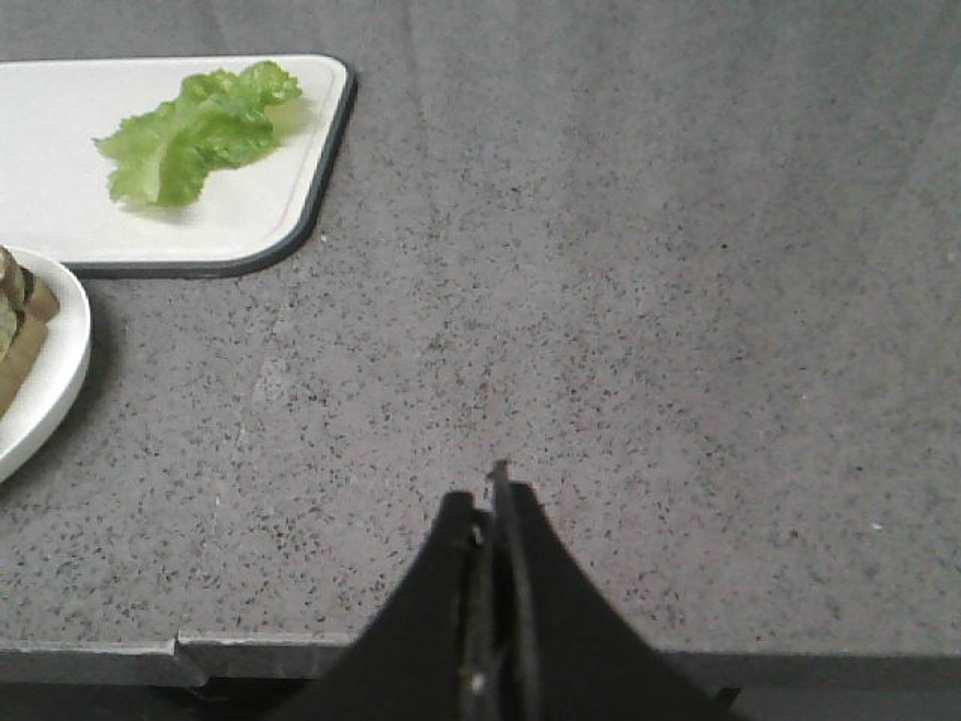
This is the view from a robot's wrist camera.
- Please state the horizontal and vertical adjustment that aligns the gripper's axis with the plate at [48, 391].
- 20.2cm left, 7.1cm down.
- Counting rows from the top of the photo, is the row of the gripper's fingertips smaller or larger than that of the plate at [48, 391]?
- Larger.
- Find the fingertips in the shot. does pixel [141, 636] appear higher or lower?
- Lower.
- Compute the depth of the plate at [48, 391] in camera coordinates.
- 34.5cm.
